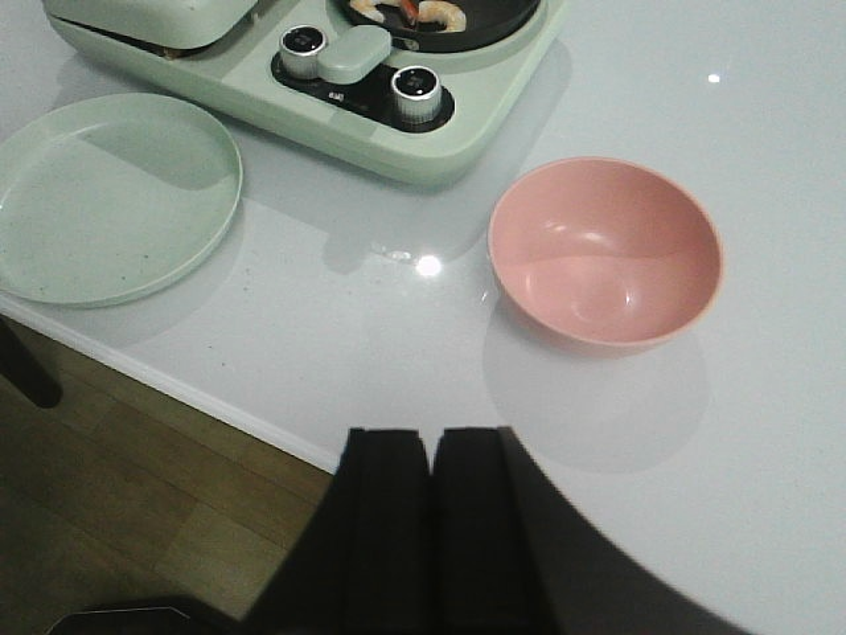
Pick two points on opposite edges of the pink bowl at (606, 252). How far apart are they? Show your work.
Actual size ≈ 13.3 cm
Edge pixels: (506, 191), (701, 313)
Size in the image = √((701 − 506)² + (313 − 191)²) = 230 px
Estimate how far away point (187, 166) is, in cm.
47.8
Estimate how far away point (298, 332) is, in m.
0.415
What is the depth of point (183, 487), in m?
1.145
